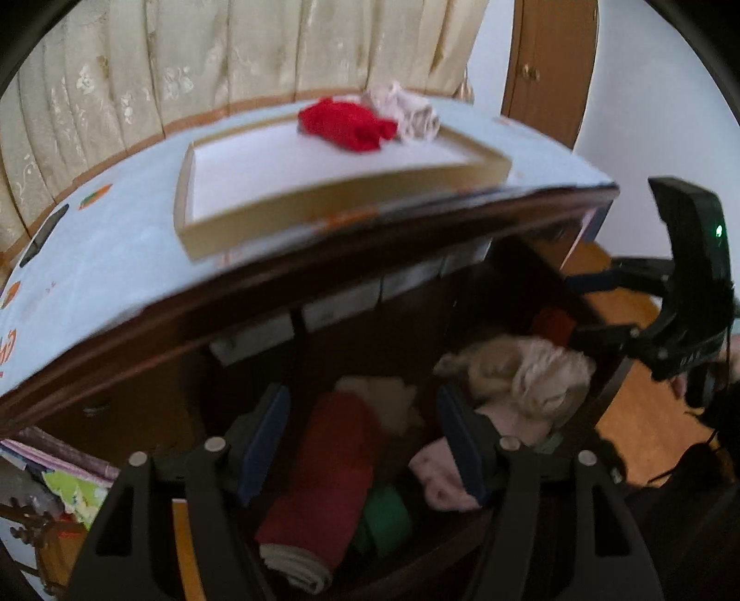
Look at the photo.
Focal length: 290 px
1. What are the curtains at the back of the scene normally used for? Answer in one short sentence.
They are used to cover a window and block light or give privacy.
2. Estimate depth: the spot at (411,113). No need to be exact. Don't use digits.
Two hundred seventy-one millimetres
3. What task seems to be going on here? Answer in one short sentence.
Someone seems to be sorting cloth items between an open drawer and a shallow box using grippers.
4. Who is nearer to the camera, the dark red roll at (323,476) or the spot at pixel (141,412)?
The dark red roll at (323,476)
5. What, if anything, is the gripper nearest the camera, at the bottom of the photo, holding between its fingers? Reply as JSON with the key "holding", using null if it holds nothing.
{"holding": null}
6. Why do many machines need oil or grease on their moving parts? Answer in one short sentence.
Oil or grease reduces friction and wear between the parts.
